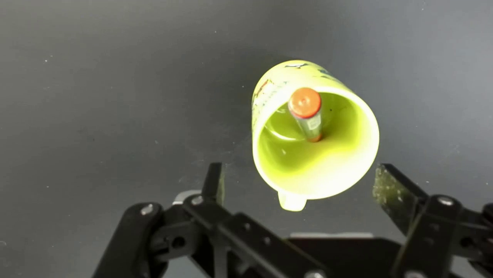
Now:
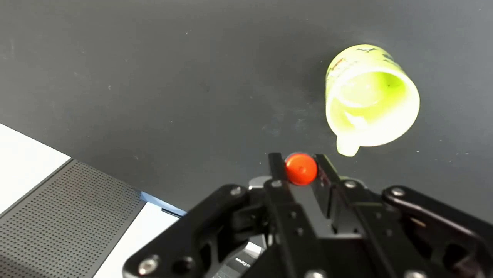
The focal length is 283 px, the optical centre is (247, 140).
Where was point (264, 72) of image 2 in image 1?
[168, 106]
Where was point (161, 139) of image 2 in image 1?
[35, 212]
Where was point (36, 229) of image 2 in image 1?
out of view
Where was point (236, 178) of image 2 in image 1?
hidden
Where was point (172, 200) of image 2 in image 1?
out of view
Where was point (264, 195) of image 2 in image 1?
on the gripper
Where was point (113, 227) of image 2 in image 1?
out of view
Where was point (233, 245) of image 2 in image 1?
on the gripper
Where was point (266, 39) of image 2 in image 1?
[163, 62]
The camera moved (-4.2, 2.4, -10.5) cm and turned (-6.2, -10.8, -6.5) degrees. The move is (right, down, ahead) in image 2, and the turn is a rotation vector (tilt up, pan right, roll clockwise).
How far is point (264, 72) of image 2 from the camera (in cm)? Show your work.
In image 1: (168, 106)
Lens distortion: small
Without the rotation = (168, 106) rotated by (6.2, 10.8, 6.5) degrees = (228, 70)
Shift in x = 228 − 264 = -36 px
Pixels from centre = 228 − 247 = -19 px
Depth = (focal length × move right − pixels from centre × move ahead) / shift = (283 × (-4.2) − (-19) × (-10.5)) / (-36) = (-1188.6 − 199.5) / (-36) = -1388.1 / (-36) = 38.6 cm
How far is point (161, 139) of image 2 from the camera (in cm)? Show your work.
In image 1: (35, 212)
Lens distortion: small
Without the rotation = (35, 212) rotated by (6.2, 10.8, 6.5) degrees = (107, 156)
Shift in x = 107 − 161 = -54 px
Pixels from centre = 107 − 247 = -140 px
Depth = (focal length × move right − pixels from centre × move ahead) / shift = (283 × (-4.2) − (-140) × (-10.5)) / (-54) = (-1188.6 − 1470) / (-54) = -2658.6 / (-54) = 49.2 cm
